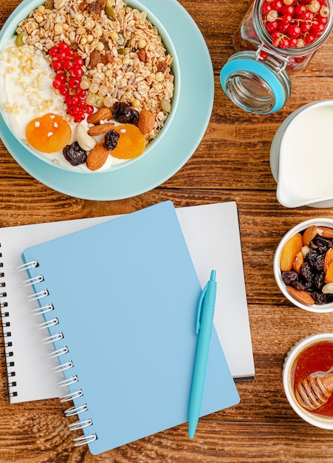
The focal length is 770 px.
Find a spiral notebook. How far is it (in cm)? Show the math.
Location: (125, 325)
Opposite edges: (103, 223), (149, 434)
Size in pixels = √((149 − 103)² + (434 − 223)²) = 216 px
True size ≈ 19.0 cm
Depth = focal length × true size ÷ size in pixels = 770 × 19.0 ÷ 216 = 67.7 cm
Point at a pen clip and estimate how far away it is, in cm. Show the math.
Location: (200, 308)
Opposite edges: (196, 333), (207, 283)
Size in pixels = √((207 − 196)² + (333 − 283)²) = 51 px
True size ≈ 4.5 cm
Depth = focal length × true size ÷ size in pixels = 770 × 4.5 ÷ 51 = 67.9 cm
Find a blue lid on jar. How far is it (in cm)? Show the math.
Location: (255, 83)
Opposite edges: (224, 66), (287, 99)
Size in pixels = √((287 − 224)² + (99 − 66)²) = 71 px
True size ≈ 5.9 cm
Depth = focal length × true size ÷ size in pixels = 770 × 5.9 ÷ 71 = 64.0 cm
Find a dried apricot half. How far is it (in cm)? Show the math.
Location: (48, 133)
Opposite edges: (25, 134), (71, 132)
Size in pixels = √((71 − 25)² + (134 − 132)²) = 46 px
True size ≈ 3.6 cm
Depth = focal length × true size ÷ size in pixels = 770 × 3.6 ÷ 46 = 60.3 cm
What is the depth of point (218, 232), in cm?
68.6
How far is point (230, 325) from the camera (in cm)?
68.5
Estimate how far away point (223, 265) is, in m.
0.687
